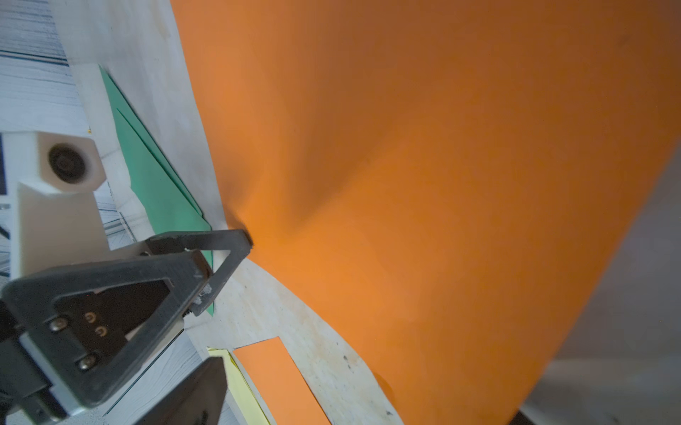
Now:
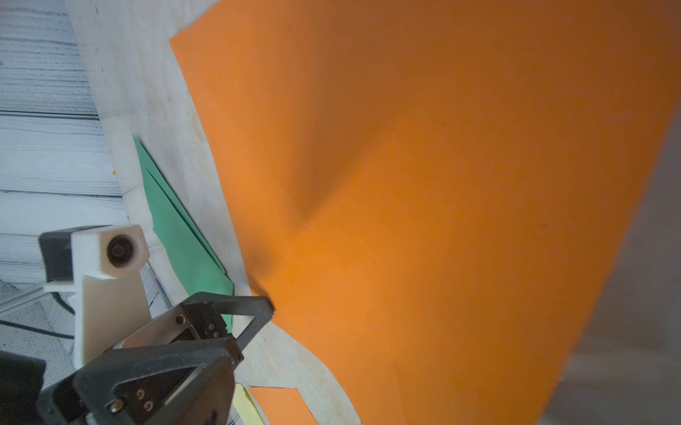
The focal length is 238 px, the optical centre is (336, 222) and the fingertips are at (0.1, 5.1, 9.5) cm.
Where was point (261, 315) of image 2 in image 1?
[238, 249]
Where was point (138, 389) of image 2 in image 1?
[87, 310]
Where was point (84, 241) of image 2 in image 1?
[18, 142]
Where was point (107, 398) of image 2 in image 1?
[46, 313]
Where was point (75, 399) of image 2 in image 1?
[7, 318]
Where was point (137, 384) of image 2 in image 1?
[84, 303]
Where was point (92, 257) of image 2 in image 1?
[28, 161]
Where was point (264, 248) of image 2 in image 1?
[242, 172]
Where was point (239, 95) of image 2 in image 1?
out of view
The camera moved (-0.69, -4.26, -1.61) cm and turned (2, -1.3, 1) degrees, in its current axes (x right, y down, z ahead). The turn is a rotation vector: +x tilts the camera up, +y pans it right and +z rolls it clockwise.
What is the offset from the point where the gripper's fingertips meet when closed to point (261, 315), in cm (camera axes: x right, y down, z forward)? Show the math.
Same point in image 1: (238, 249)
Lens distortion: small, but non-square pixels can throw off triangulation
Depth by eye ≈ 18.3 cm
Right of the camera ≈ -5.7 cm
Down from the camera ≈ 6.7 cm
Offset = (right, down, depth) − fingertips = (-5.7, 6.7, 18.3) − (0.1, 5.1, 9.5) = (-5.8, 1.6, 8.8) cm
Would closing now pinch that exact spot? no
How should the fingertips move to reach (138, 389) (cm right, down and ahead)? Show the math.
Same point in image 1: (87, 310)
Lens distortion: small, but non-square pixels can throw off triangulation
Depth by eye ≈ 12.7 cm
Right of the camera ≈ -10.6 cm
Down from the camera ≈ 8.3 cm
Offset = (right, down, depth) − fingertips = (-10.6, 8.3, 12.7) − (0.1, 5.1, 9.5) = (-10.7, 3.2, 3.2) cm
Would closing now pinch that exact spot? no
